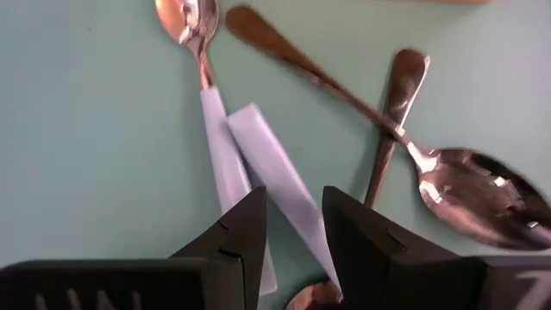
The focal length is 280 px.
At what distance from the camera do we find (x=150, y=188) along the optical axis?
0.413 ft

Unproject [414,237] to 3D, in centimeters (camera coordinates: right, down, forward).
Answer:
(3.4, 2.0, 6.9)

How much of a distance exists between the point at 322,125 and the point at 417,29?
80 millimetres

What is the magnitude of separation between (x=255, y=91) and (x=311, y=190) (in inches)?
2.18

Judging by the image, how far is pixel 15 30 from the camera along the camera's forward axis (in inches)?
5.45

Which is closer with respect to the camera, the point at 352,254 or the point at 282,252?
the point at 352,254

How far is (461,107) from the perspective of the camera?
0.146m

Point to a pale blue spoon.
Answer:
(284,180)

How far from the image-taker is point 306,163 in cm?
13.3

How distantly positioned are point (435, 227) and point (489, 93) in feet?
0.260

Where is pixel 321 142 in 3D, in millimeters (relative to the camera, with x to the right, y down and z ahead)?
(22, -6, 136)

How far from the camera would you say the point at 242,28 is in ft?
0.472

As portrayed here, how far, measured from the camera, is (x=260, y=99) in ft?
0.457

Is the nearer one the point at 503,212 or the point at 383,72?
the point at 503,212

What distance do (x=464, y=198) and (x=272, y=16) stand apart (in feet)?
0.419

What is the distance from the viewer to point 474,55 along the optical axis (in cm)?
15.4

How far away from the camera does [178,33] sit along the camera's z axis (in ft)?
0.463
